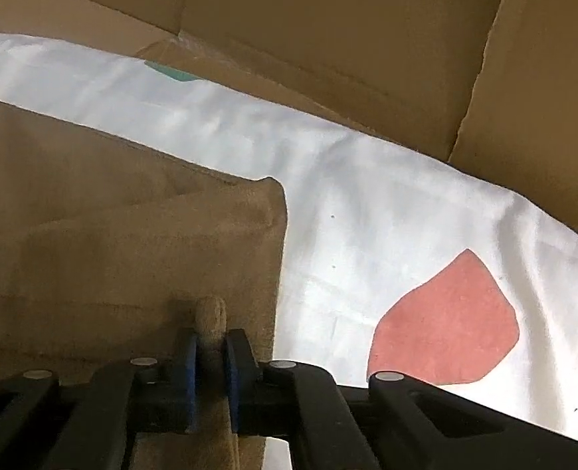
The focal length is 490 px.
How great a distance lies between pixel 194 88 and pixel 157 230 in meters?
0.13

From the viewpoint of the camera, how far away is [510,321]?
0.666 feet

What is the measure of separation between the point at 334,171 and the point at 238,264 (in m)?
0.09

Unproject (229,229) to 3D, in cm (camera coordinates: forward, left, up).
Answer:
(18.1, 2.2, 0.2)

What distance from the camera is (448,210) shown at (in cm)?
23.8

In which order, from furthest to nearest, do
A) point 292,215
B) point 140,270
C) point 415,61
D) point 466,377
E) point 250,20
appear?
point 250,20 > point 415,61 > point 292,215 > point 466,377 > point 140,270

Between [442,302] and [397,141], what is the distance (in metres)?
0.12

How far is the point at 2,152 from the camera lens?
0.21 meters

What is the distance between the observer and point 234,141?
25.2cm

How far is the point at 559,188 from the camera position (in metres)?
0.24

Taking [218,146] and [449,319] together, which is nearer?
[449,319]

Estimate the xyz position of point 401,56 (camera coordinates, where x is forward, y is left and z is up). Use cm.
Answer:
(25.9, -6.5, 9.8)

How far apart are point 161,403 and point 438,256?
0.17m

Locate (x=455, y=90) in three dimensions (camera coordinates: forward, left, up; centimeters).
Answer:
(25.1, -9.2, 7.7)

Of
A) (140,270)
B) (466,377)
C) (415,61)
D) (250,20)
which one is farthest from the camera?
(250,20)

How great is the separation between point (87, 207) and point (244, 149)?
88 millimetres

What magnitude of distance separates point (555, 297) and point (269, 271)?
138 mm

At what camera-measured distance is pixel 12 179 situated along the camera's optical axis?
0.20m

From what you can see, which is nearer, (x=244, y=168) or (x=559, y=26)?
(x=559, y=26)

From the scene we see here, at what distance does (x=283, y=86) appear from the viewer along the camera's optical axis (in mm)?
315

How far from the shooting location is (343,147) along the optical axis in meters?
0.26

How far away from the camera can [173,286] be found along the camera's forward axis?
0.16 meters

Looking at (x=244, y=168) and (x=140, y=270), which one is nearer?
(x=140, y=270)
